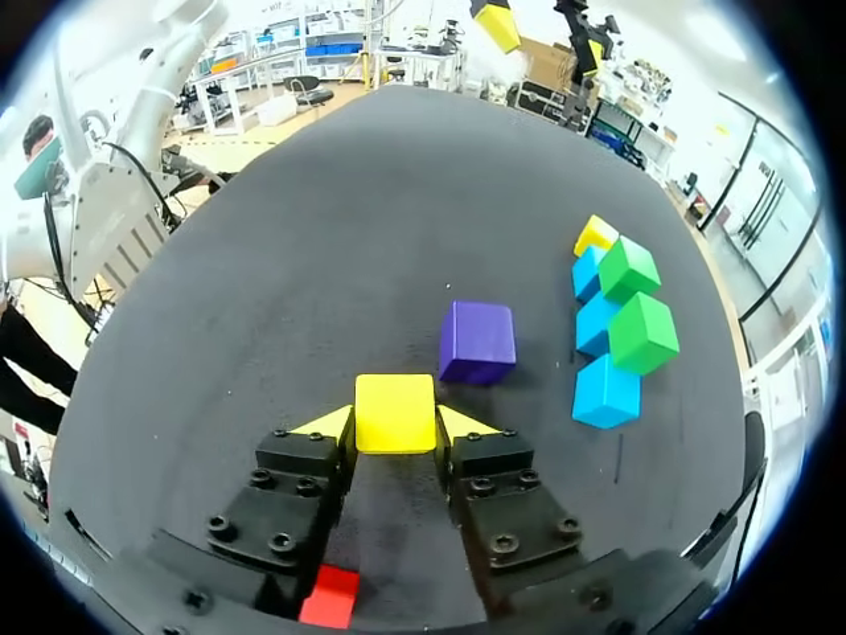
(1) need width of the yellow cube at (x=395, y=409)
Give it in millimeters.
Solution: 30 mm
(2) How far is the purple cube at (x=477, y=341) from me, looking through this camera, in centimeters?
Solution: 11.6 cm
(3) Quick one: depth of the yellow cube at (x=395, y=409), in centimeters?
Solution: 9.9 cm
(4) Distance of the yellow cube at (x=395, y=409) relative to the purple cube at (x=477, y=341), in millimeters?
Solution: 45 mm
